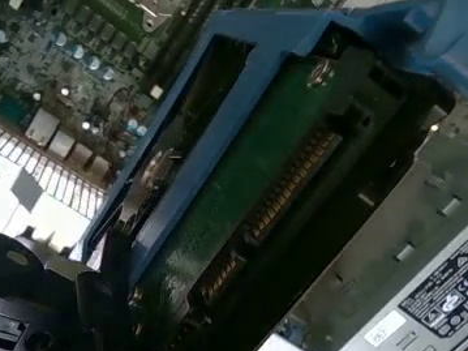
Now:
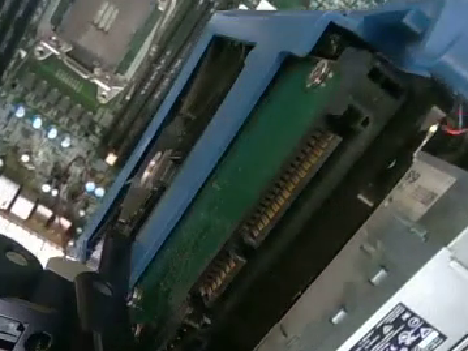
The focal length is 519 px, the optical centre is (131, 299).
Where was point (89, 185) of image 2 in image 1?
[131, 123]
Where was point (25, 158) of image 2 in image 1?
[64, 92]
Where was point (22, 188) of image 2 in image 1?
[61, 125]
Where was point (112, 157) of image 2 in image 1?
[158, 90]
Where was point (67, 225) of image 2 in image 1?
[106, 166]
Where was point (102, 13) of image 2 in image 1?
out of view
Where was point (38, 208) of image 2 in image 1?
[77, 147]
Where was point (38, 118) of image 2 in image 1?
[79, 47]
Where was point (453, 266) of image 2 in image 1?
out of view
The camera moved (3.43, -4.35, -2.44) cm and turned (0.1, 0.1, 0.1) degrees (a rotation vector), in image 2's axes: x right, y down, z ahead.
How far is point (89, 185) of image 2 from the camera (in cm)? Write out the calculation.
In image 1: (131, 123)
Lens distortion: small
Corrected for the turn = (131, 123) rotated by (-0.1, -0.1, -0.1) degrees = (130, 124)
Shift in y = 124 − 185 = -61 px
Pixels from centre = 124 − 299 = -175 px
Depth = (focal length × move down − pixels from centre × move ahead) / shift = (519 × (-4.35) − (-175) × (-2.44)) / (-61) = (-2257.65 − 427) / (-61) = -2684.65 / (-61) = 44.0 cm
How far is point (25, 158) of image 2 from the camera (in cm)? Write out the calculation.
In image 1: (64, 92)
Lens distortion: small
Corrected for the turn = (64, 92) rotated by (-0.1, -0.1, -0.1) degrees = (63, 93)
Shift in y = 93 − 158 = -65 px
Pixels from centre = 93 − 299 = -206 px
Depth = (focal length × move down − pixels from centre × move ahead) / shift = (519 × (-4.35) − (-206) × (-2.44)) / (-65) = (-2257.65 − 502.64) / (-65) = -2760.29 / (-65) = 42.5 cm
